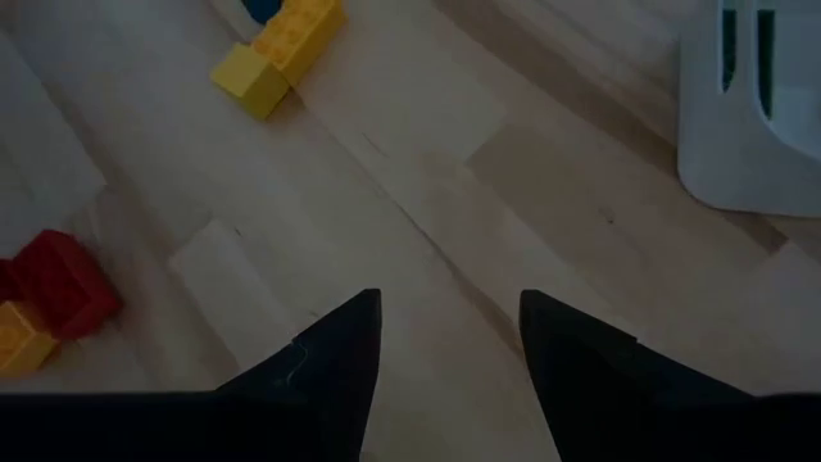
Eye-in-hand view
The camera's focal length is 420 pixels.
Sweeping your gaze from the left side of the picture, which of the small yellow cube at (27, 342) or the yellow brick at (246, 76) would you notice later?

the yellow brick

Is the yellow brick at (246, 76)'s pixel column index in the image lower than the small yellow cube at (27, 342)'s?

no

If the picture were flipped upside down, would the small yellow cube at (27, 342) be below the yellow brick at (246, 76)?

no

